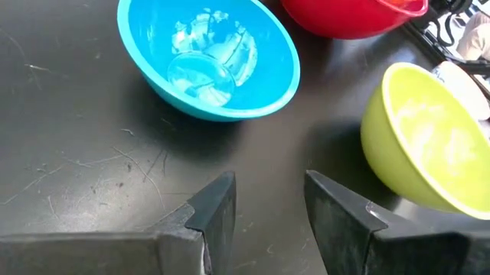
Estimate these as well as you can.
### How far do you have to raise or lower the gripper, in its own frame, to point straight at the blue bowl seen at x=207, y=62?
Up: 4.3 cm.

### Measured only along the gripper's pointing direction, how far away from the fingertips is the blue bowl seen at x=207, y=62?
Roughly 18.2 cm.

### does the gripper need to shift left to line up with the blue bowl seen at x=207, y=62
Yes.

